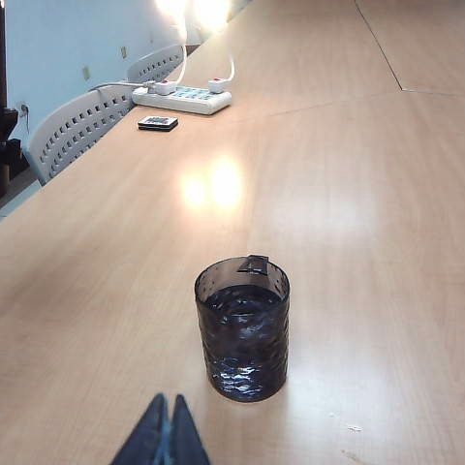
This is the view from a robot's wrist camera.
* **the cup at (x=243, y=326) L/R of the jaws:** right
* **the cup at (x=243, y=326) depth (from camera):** 332 millimeters
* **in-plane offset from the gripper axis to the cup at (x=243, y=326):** right: 33 millimeters / down: 154 millimeters
